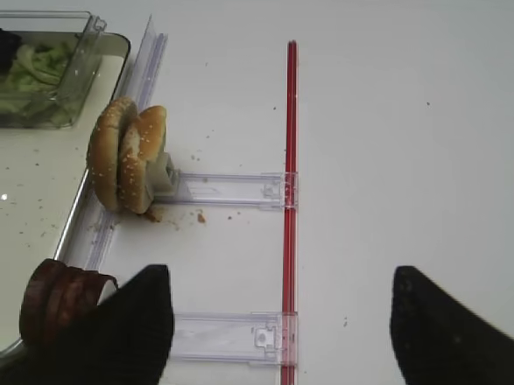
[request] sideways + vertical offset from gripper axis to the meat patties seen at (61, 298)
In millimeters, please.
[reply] 141 millimeters to the left; 99 millimeters down
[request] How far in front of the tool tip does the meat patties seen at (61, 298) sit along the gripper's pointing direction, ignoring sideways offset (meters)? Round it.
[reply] 0.13 meters
